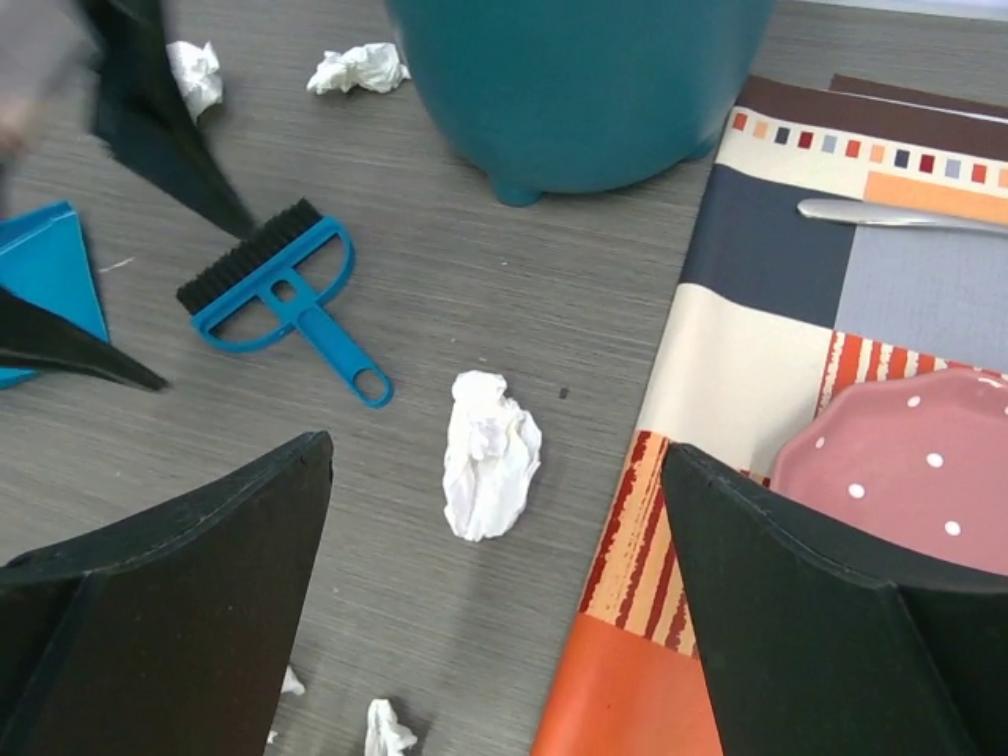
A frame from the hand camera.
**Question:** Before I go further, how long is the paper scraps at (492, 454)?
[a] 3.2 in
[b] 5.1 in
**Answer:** a

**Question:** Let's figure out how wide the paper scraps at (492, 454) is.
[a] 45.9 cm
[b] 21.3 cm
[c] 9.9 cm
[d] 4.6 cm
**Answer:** d

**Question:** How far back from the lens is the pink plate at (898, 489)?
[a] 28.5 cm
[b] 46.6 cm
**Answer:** a

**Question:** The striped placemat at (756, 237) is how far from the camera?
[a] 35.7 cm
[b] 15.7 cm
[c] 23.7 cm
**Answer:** a

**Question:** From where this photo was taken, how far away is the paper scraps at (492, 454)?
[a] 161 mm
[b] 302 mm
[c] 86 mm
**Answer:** b

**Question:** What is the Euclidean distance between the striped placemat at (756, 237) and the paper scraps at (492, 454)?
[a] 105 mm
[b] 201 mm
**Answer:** b

